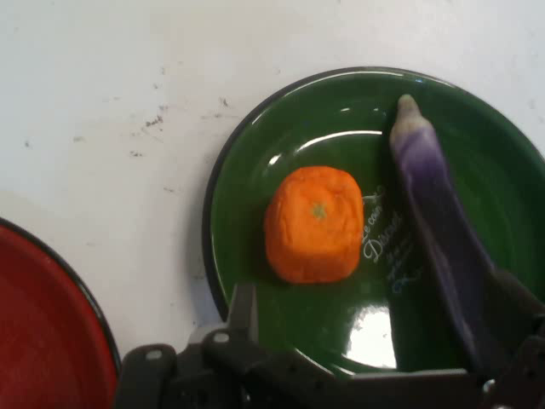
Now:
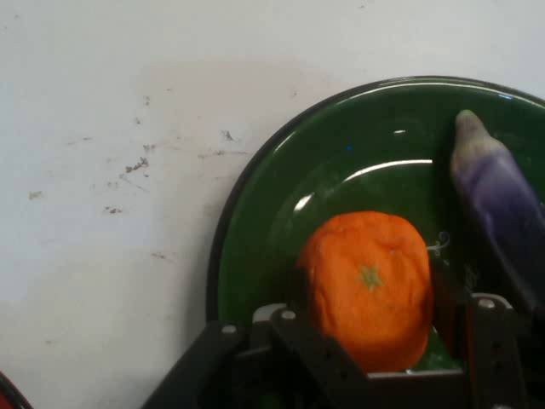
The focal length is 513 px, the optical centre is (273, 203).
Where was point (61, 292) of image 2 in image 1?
[98, 211]
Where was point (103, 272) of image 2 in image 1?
[128, 199]
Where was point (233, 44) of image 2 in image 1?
[233, 27]
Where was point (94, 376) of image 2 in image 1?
[121, 269]
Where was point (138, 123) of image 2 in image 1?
[156, 88]
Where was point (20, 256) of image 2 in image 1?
[68, 183]
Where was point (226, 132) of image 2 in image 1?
[223, 99]
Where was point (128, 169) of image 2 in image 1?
[147, 124]
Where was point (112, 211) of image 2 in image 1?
[135, 155]
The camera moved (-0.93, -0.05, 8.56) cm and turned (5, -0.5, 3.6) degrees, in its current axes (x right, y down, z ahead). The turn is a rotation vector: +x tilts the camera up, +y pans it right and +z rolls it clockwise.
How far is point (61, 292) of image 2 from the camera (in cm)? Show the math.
In image 1: (98, 211)
Lens distortion: small
Without the rotation = (98, 211) rotated by (-5, 0.5, -3.6) degrees = (104, 267)
Disparity in x = 104 - 61 = 43 px
Pixels from centre = 104 - 273 = -169 px
Depth = (focal length * move right - pixels from centre * move ahead) / disparity = (513 * (-0.93) - (-169) * 8.56) / 43 = (-477.09 - (-1446.64)) / 43 = 969.55 / 43 = 22.5 cm
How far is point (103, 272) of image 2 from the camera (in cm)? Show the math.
In image 1: (128, 199)
Lens distortion: small
Without the rotation = (128, 199) rotated by (-5, 0.5, -3.6) degrees = (134, 253)
Disparity in x = 134 - 103 = 31 px
Pixels from centre = 134 - 273 = -139 px
Depth = (focal length * move right - pixels from centre * move ahead) / disparity = (513 * (-0.93) - (-139) * 8.56) / 31 = (-477.09 - (-1189.84)) / 31 = 712.75 / 31 = 23.0 cm
